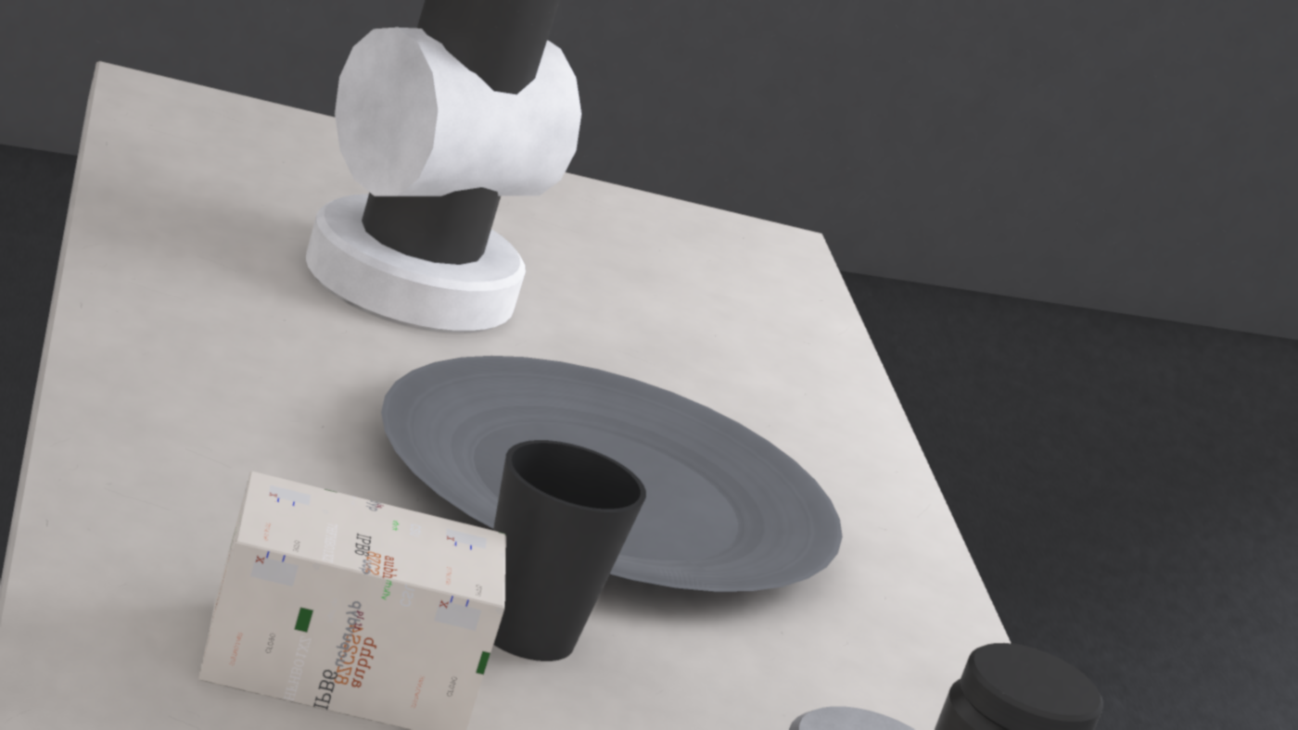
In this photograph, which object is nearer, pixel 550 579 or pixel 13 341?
pixel 550 579

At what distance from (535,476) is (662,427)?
27.3 centimetres

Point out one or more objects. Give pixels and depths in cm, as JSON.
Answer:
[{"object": "plate", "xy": [672, 441], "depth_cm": 167.8}, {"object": "box", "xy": [356, 607], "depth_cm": 128.4}]

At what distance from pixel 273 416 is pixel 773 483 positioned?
293mm

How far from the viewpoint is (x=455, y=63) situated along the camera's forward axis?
1698 millimetres

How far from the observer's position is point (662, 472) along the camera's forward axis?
5.389ft

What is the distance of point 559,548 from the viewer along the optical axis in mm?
1372

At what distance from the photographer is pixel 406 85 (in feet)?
5.577

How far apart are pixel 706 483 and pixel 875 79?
2.825 metres

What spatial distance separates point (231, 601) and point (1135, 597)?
257.8 cm

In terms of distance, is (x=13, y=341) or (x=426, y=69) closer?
(x=426, y=69)

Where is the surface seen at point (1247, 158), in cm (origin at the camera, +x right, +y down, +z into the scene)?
(98.4, -33.9, 470.8)

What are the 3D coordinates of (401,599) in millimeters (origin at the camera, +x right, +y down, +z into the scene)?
(-111, 105, 1283)

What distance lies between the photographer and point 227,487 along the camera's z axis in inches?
58.12

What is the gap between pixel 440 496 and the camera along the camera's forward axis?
4.908ft

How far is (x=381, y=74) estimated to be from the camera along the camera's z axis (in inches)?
67.62

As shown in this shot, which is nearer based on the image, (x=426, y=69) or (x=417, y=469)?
(x=417, y=469)

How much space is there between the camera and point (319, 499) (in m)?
1.329
